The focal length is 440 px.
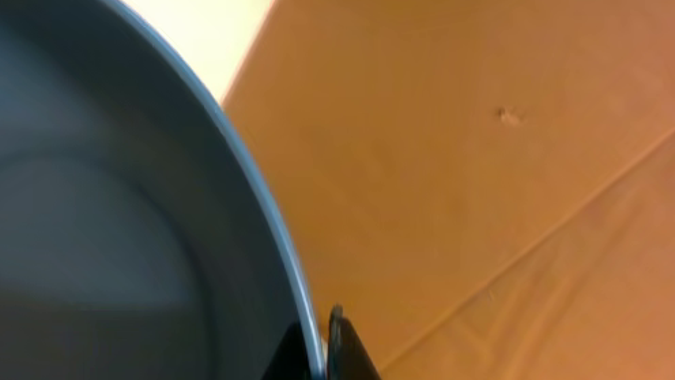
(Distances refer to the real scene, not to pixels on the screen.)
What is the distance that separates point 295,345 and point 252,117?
0.52 m

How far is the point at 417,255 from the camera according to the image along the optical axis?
52.2cm

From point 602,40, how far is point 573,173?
0.12 m

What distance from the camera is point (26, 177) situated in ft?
0.44

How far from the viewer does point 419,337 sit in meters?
0.55

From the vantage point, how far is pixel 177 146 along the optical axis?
11.7 cm

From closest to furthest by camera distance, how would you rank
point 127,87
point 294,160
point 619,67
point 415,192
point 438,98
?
1. point 127,87
2. point 619,67
3. point 438,98
4. point 415,192
5. point 294,160

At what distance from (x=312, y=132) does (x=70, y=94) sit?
1.381 feet

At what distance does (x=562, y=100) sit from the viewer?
41.7 cm

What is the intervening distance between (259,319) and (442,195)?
39.7 centimetres

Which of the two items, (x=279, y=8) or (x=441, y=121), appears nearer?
(x=441, y=121)

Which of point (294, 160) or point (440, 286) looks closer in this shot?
point (440, 286)

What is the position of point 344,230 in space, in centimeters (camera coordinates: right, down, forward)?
(0.9, 5.1, 55.7)

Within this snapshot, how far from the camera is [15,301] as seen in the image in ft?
0.44

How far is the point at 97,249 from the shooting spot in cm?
13.2

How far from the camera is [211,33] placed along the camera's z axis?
49.4 centimetres

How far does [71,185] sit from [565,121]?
0.41 m

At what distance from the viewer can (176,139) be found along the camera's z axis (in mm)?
116

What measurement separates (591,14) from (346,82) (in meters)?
0.24

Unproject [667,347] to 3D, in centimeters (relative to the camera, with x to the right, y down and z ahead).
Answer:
(31.2, 15.0, 43.4)

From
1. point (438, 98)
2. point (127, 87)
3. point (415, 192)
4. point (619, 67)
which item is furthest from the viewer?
point (415, 192)

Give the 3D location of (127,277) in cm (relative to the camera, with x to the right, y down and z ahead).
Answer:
(-6.5, 2.7, 13.1)

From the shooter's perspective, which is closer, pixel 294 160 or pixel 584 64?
pixel 584 64
